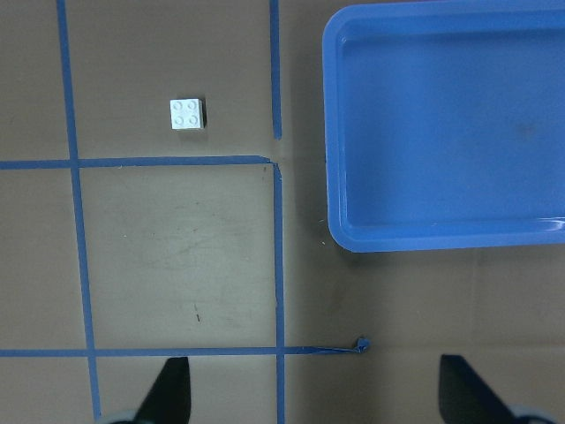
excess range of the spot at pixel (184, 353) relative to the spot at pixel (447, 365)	384 millimeters
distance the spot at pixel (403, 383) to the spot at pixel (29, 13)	632 millimeters
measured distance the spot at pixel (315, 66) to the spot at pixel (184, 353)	387 millimeters
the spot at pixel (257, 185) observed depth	489 millimeters
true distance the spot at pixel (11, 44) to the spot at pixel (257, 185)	326 millimeters
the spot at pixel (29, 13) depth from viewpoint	465 millimeters
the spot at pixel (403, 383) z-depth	524 millimeters
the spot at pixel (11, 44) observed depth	470 millimeters
